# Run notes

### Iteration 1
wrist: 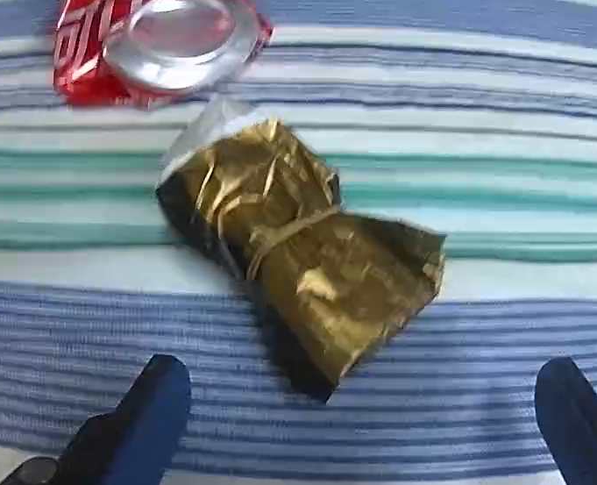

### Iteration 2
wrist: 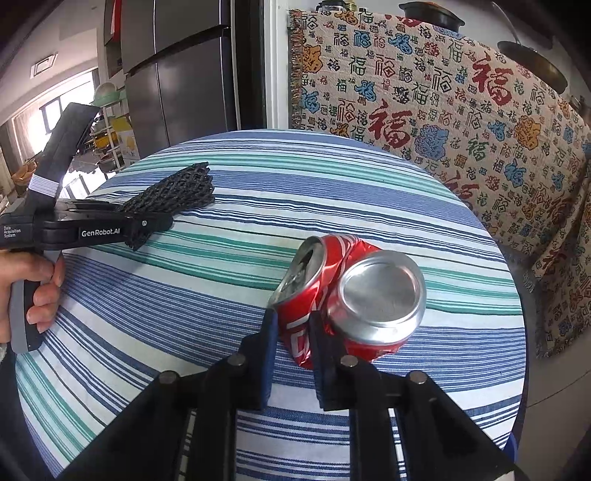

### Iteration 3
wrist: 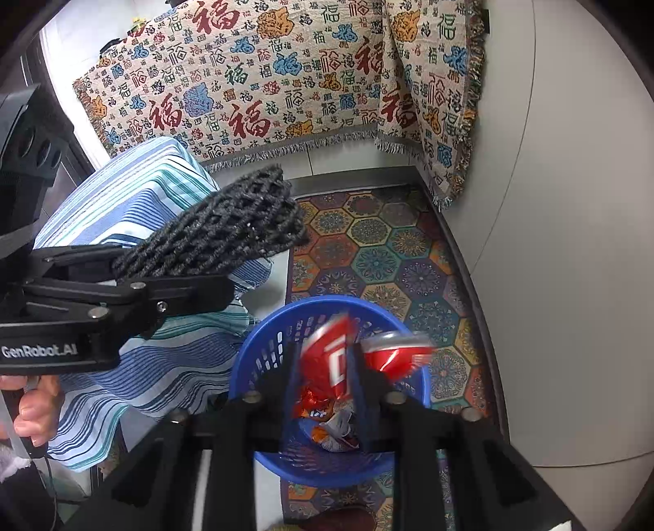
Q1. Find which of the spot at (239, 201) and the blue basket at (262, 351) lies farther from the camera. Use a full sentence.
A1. Between the spot at (239, 201) and the blue basket at (262, 351), the one lying at greater depth is the blue basket at (262, 351).

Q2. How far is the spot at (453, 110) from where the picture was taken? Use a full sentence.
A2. In camera coordinates, the spot at (453, 110) has a depth of 13.0 inches.

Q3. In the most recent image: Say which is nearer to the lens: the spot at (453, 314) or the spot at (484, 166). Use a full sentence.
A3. Of the spot at (484, 166) and the spot at (453, 314), the one nearer the lens is the spot at (484, 166).

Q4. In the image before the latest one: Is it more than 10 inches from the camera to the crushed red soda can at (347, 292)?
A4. no

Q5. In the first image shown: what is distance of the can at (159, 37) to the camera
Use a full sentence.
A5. Along the camera's viewing axis, the can at (159, 37) is 7.8 inches out.

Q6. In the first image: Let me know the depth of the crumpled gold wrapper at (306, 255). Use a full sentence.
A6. In camera coordinates, the crumpled gold wrapper at (306, 255) has a depth of 5.2 inches.

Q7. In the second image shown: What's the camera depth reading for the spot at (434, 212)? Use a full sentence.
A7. The spot at (434, 212) is at a depth of 9.9 inches.

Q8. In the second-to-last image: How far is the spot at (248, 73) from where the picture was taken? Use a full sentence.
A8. The estimated depth of the spot at (248, 73) from the camera is 19.2 inches.

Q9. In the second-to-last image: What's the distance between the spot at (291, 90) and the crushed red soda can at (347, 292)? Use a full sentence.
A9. As the crow flies, the spot at (291, 90) to the crushed red soda can at (347, 292) is 25.5 inches.

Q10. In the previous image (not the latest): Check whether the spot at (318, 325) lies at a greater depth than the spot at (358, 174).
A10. no

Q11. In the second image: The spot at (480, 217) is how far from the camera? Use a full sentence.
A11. Relative to the camera, the spot at (480, 217) sits at a depth of 19.4 inches.

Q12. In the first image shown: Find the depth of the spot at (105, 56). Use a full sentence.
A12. From the lens, the spot at (105, 56) is about 7.7 inches away.

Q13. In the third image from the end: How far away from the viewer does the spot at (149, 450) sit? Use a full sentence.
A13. The spot at (149, 450) is at a depth of 3.7 inches.

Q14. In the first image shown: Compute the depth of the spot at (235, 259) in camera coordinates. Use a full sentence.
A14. The scene depth at the spot at (235, 259) is 5.5 inches.

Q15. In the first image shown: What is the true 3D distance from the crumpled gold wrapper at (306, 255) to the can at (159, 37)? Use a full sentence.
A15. distance from the crumpled gold wrapper at (306, 255) to the can at (159, 37) is roughly 4.8 inches

